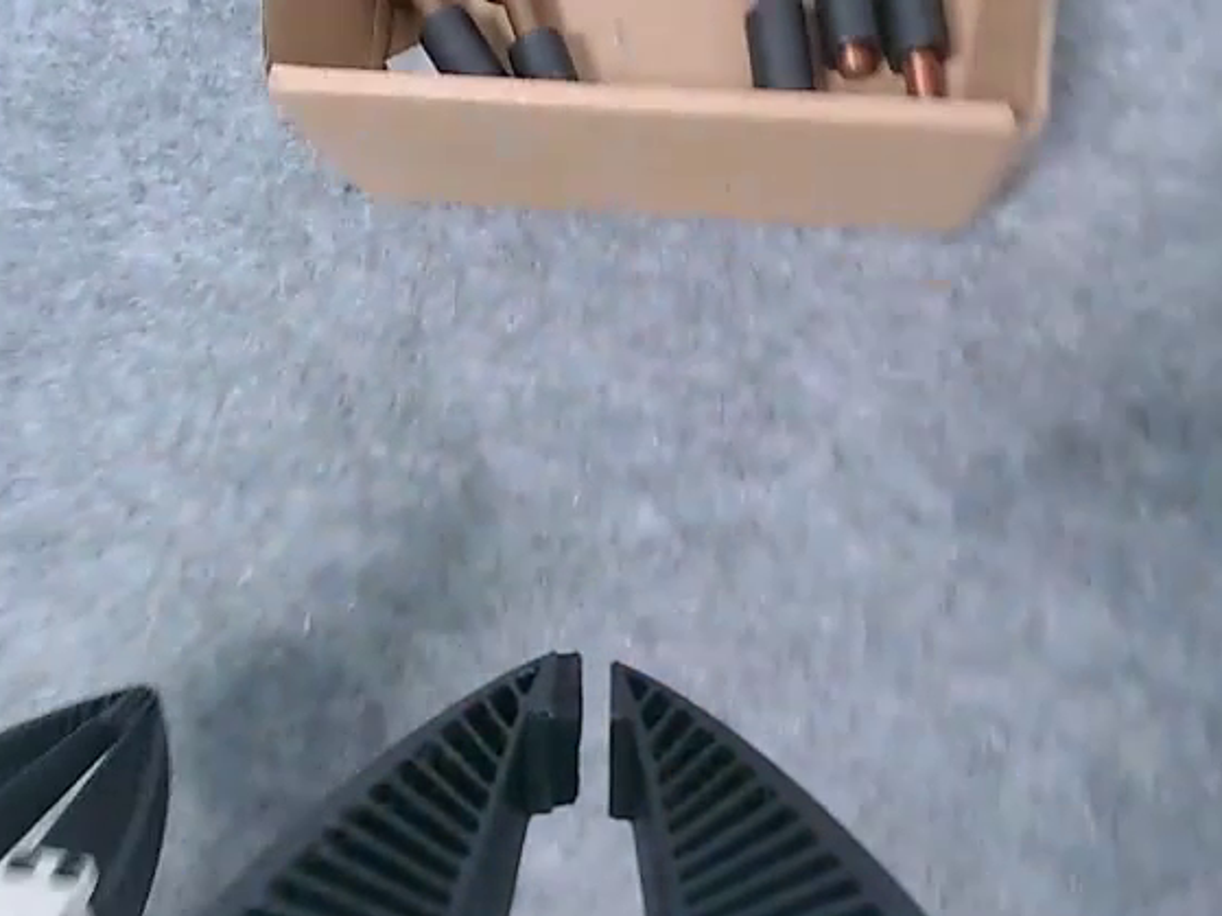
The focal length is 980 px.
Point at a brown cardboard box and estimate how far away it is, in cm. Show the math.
Location: (667, 132)
Edges: (287, 114), (1046, 114)
Span in the image = 1046 - 287 = 759 px
Real span ≈ 19.0 cm
Distance from the camera = focal length · real span / span in the image = 980 · 19.0 / 759 = 24.5 cm
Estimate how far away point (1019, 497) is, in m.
0.286
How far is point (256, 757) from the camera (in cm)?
30.3
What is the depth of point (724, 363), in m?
0.299
